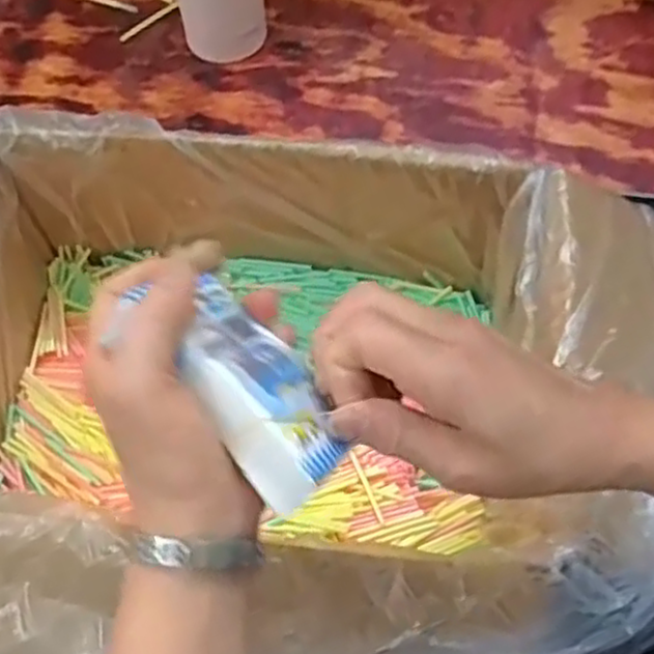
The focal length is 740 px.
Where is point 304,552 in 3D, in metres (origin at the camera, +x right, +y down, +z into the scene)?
(-0.012, 0.119, 0.380)

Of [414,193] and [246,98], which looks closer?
[414,193]

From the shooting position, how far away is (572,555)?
1.229 ft

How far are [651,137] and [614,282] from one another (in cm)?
20.6

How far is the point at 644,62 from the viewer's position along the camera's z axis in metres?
0.640

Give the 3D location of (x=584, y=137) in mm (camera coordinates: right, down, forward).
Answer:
(200, -146, 605)

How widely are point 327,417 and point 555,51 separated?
47.8cm

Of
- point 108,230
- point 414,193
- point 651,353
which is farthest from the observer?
point 108,230

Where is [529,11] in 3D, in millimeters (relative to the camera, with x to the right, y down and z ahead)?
(172, -268, 670)

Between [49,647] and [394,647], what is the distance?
0.189 meters

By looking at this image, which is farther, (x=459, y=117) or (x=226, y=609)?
(x=459, y=117)

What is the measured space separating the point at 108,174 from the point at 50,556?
0.936 feet

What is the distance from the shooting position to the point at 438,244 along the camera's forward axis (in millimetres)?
579

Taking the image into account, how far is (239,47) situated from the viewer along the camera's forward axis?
63.7 cm

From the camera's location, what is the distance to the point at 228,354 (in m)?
0.300

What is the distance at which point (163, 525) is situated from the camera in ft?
0.906

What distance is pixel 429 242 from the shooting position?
1.904 ft

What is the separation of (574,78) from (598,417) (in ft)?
1.390

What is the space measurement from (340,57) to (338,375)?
0.430 meters

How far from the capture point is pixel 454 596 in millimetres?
353

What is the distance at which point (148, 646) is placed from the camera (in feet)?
0.894

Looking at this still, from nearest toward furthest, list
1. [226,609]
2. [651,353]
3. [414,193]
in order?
[226,609] < [651,353] < [414,193]
